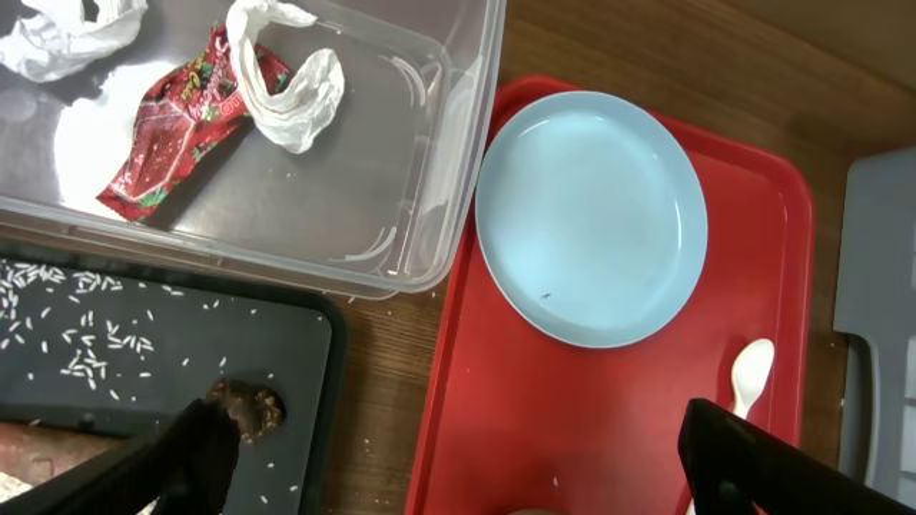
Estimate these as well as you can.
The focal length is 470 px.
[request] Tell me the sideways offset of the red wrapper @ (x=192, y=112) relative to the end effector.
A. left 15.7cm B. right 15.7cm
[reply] A
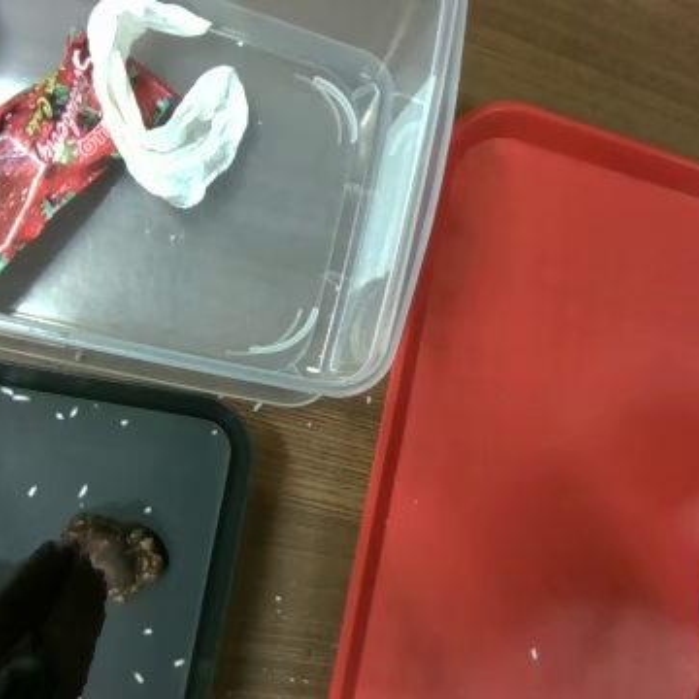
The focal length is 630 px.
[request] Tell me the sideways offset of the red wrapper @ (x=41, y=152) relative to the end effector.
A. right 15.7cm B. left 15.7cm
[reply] B
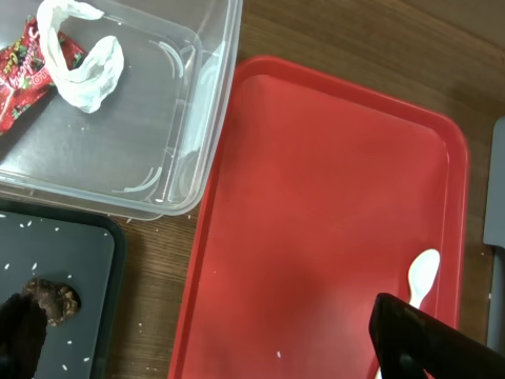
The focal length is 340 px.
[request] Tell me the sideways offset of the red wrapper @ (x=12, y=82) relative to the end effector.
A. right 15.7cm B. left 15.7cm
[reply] B
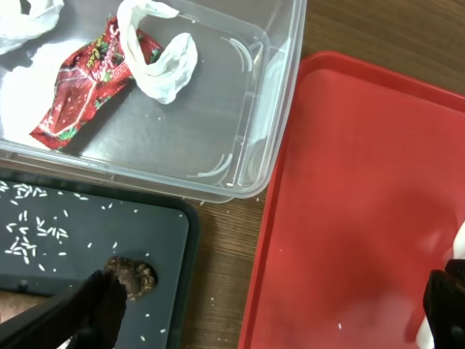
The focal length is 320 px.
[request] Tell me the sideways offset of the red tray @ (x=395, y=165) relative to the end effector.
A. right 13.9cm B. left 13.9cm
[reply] A
